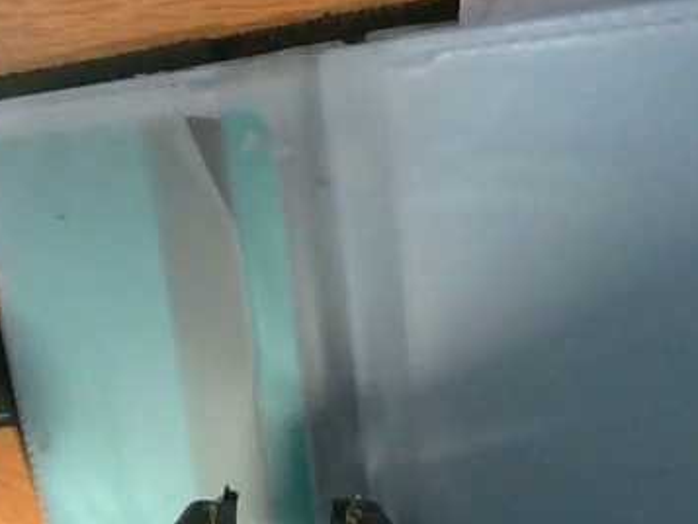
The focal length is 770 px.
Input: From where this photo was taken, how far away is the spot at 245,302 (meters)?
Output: 0.094 m
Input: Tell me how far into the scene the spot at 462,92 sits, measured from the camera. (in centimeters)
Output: 7.4 cm
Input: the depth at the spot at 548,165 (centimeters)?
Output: 7.1 cm
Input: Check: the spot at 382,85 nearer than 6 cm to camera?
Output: Nope
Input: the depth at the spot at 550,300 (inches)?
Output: 2.9 in
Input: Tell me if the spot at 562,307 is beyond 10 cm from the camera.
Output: Nope
